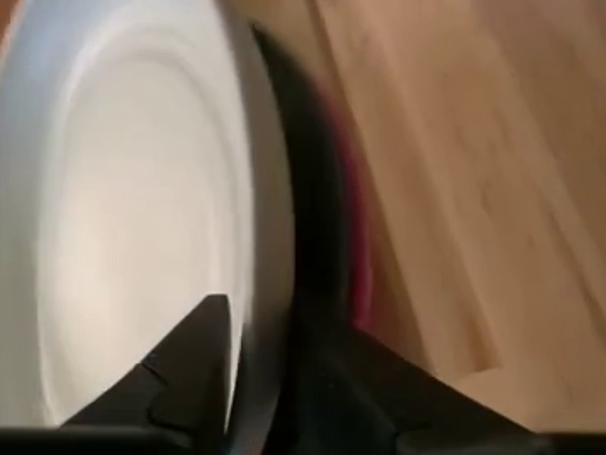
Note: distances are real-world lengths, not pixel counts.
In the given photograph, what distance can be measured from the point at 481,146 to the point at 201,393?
0.275m

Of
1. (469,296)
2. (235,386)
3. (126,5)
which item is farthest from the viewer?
(469,296)

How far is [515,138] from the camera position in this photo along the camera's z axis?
0.303 metres

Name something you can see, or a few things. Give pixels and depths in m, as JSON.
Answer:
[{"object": "light grey plate", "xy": [95, 206], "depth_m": 0.193}]

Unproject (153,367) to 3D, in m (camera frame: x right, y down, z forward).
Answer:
(-0.020, 0.019, 0.071)

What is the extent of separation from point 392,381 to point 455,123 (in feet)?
0.899

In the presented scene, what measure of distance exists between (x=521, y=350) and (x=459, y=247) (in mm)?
60

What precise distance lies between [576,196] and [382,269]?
6.39 inches

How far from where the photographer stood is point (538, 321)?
26.9cm

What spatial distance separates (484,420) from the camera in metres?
0.065

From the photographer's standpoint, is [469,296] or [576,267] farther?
[469,296]

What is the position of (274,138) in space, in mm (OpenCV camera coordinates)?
(-6, -17, 108)

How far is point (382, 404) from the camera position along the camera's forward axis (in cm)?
6.6

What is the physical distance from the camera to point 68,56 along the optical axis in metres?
0.200

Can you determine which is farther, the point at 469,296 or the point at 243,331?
the point at 469,296

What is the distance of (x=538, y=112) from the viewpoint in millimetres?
299

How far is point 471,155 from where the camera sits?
12.33 inches

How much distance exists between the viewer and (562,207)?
278 mm
